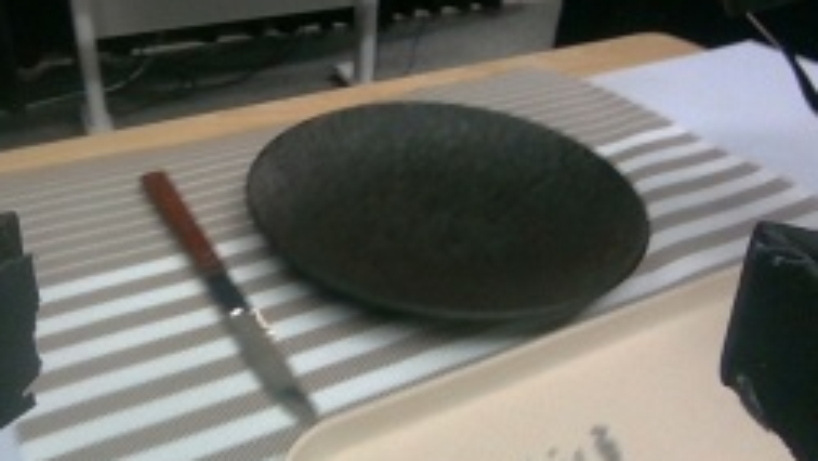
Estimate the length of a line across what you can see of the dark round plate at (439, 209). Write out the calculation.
Physical size ~ 20.2 cm
Edge pixels: (246, 191), (647, 231)
Apparent size = sqrt((647 - 246)**2 + (231 - 191)**2) = 403 px
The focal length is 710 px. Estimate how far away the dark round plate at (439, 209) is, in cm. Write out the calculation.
Distance = focal length * physical size / apparent size = 710 * 20.2 / 403 = 35.6 cm
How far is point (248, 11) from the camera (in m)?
1.84
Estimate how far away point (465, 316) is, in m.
0.29
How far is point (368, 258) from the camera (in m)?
0.34
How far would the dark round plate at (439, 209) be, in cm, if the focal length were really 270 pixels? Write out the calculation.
Distance = focal length * physical size / apparent size = 270 * 20.2 / 403 = 13.5 cm
